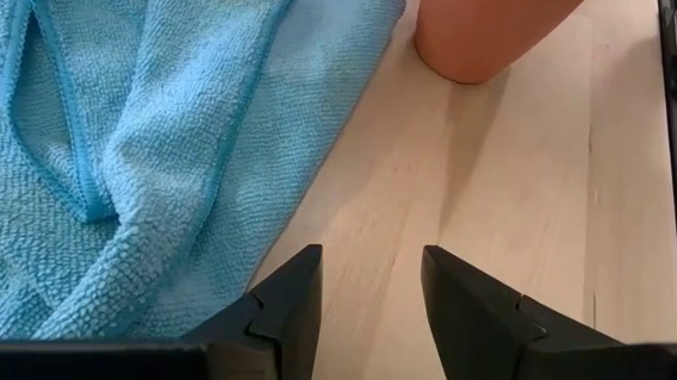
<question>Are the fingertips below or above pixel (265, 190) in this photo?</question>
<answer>below</answer>
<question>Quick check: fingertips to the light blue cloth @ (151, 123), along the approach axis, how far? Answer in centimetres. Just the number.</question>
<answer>4.0</answer>
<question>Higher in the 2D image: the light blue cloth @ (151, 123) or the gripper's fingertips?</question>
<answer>the light blue cloth @ (151, 123)</answer>
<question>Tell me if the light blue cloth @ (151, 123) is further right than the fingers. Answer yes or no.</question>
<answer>no</answer>
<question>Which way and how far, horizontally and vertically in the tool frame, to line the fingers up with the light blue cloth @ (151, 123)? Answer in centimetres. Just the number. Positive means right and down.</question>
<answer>[-7.8, -3.4]</answer>
